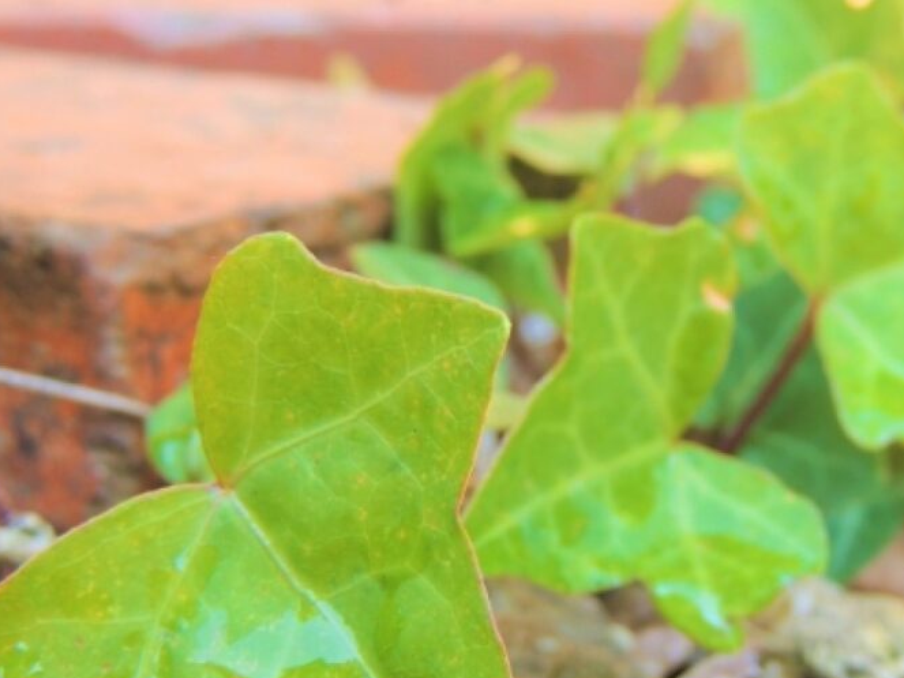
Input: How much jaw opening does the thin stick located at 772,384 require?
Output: Just about 0.2 cm.
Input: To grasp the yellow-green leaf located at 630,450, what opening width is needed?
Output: It measures about 3.8 cm.
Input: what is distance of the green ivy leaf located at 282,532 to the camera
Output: 15.4 cm from the camera.
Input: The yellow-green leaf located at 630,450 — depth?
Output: The yellow-green leaf located at 630,450 sits about 18.6 cm away.
